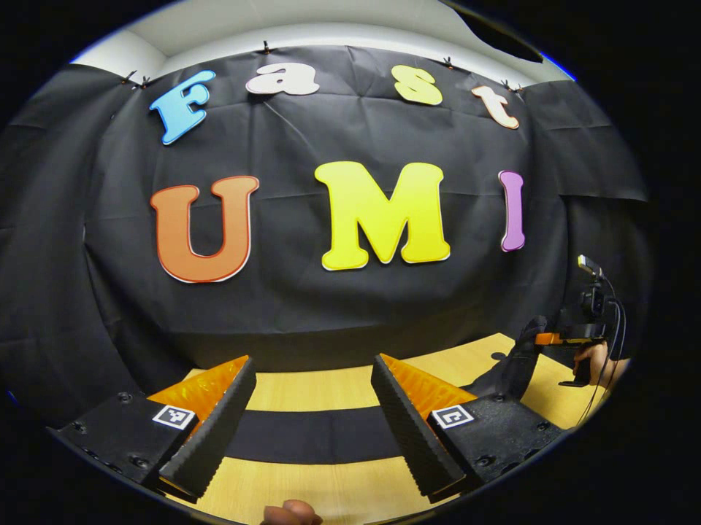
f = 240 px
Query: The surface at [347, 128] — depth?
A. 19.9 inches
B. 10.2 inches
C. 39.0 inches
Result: A
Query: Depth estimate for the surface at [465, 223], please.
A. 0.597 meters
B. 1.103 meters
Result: A
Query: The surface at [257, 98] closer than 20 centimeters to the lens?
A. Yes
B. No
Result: B
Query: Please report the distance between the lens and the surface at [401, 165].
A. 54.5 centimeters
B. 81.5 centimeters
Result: A
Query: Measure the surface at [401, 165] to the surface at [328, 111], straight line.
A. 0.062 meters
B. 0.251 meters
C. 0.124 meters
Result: B
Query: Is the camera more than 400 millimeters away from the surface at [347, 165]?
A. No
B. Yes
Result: B
